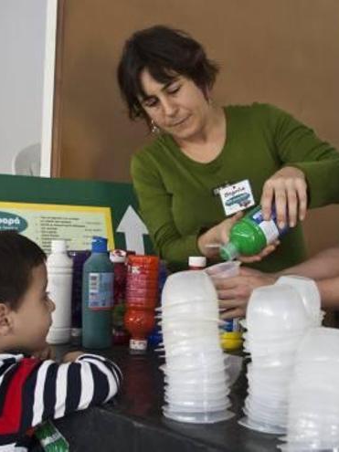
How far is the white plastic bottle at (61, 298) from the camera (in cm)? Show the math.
Opposite edges: (59, 239), (59, 344)
True span ≈ 20.5 cm
Span in pixels = 344 - 239 = 105 px
Focal length ≈ 650 px
Distance from the camera = focal length × true span / span in pixels = 650 × 20.5 / 105 = 126.9 cm
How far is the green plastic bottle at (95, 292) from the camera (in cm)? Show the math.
Opposite edges: (99, 236), (96, 349)
True span ≈ 21.2 cm
Span in pixels = √((99 - 96)² + (349 - 236)²) = 113 px
Distance from the camera = focal length × true span / span in pixels = 650 × 21.2 / 113 = 121.9 cm
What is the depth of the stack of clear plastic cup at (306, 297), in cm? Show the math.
Opposite edges: (279, 277), (321, 324)
True span ≈ 8.3 cm
Span in pixels = √((321 - 279)² + (324 - 277)²) = 63 px
Distance from the camera = focal length × true span / span in pixels = 650 × 8.3 / 63 = 85.6 cm
